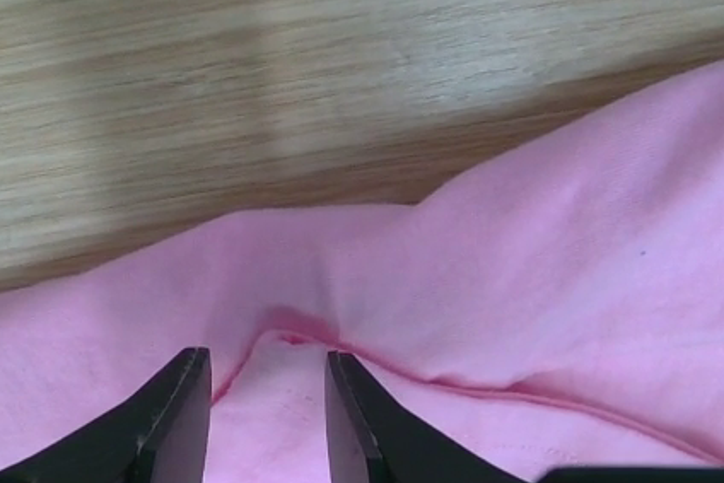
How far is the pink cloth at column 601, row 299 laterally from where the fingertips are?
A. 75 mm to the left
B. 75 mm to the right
B
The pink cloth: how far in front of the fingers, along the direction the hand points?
10 mm
